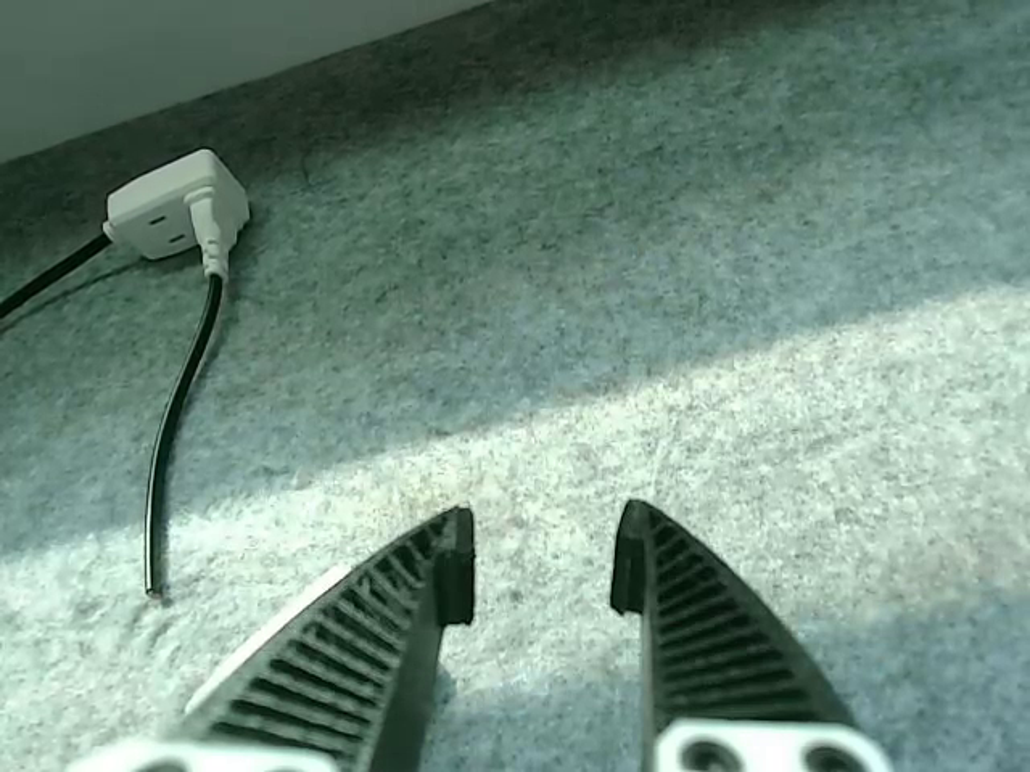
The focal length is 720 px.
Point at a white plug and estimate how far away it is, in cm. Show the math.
Position in the image: (184, 205)
Endpoints: (119, 188), (245, 222)
Span in the image = sqrt((245 - 119)**2 + (222 - 188)**2) = 131 px
Physical span ~ 5.4 cm
Depth = focal length * physical span / span in the image = 720 * 5.4 / 131 = 29.7 cm
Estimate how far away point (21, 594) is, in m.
0.210
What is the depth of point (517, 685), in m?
0.165
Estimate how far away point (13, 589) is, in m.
0.212
